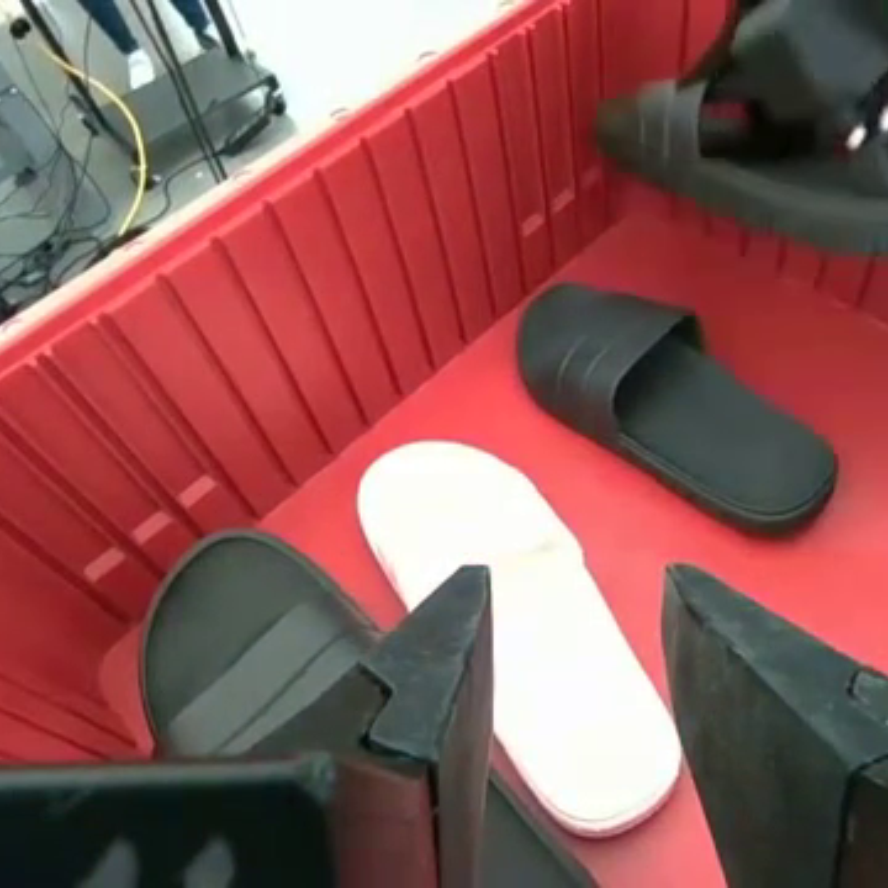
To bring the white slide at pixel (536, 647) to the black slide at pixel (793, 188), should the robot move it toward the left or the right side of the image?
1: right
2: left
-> 1
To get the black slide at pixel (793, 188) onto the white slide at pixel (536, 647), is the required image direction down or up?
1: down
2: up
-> 1
